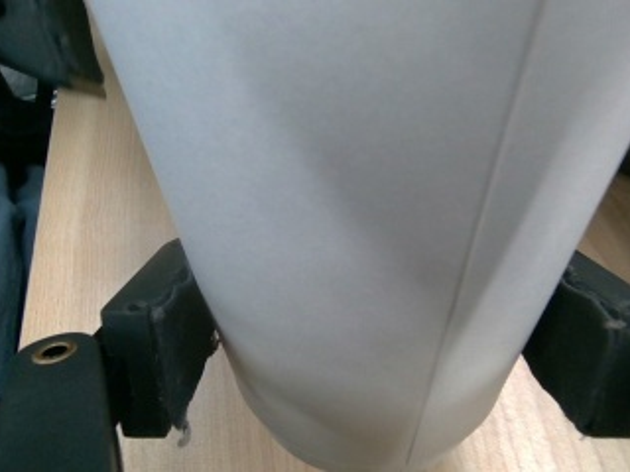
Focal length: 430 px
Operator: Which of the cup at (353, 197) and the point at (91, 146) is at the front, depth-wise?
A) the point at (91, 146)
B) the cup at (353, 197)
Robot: B
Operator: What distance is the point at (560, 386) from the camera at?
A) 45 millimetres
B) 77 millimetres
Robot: B
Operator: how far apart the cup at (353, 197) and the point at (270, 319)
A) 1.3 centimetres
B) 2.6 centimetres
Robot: B
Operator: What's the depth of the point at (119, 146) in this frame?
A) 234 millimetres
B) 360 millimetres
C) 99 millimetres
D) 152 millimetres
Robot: A
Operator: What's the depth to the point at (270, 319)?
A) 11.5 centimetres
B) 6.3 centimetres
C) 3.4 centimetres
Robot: B
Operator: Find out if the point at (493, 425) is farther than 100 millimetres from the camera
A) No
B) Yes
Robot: B
